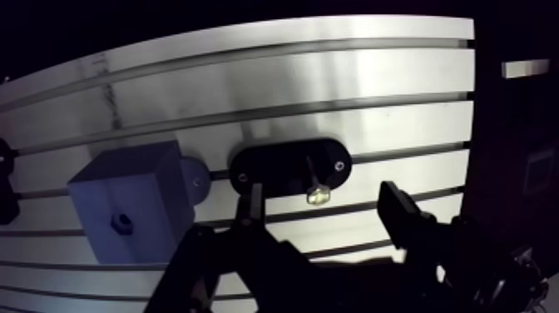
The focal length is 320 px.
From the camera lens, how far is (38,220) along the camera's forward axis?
0.954ft

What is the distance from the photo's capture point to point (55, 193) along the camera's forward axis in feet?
0.935

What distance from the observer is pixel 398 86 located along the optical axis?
0.251 meters

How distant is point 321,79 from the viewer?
24.8 centimetres

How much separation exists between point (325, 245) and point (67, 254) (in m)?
0.293

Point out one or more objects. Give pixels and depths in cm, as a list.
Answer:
- blue block [137, 208]: 20.7 cm
- black oval holder [274, 166]: 26.0 cm

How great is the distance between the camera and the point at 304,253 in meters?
0.316

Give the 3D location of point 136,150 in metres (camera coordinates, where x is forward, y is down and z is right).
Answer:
(0.250, -0.008, -0.109)

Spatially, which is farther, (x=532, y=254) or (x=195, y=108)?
(x=532, y=254)

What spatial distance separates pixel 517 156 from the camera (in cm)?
137.3

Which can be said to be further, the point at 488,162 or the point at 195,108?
the point at 488,162

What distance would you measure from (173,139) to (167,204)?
6.9 centimetres

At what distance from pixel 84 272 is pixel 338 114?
33.2cm

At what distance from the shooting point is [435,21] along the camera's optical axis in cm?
23.0

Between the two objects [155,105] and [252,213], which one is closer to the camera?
[252,213]

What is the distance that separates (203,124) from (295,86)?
3.25 inches

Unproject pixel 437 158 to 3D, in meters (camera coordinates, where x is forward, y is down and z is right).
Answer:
(0.277, -0.001, 0.165)

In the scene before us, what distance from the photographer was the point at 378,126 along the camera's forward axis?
0.264m
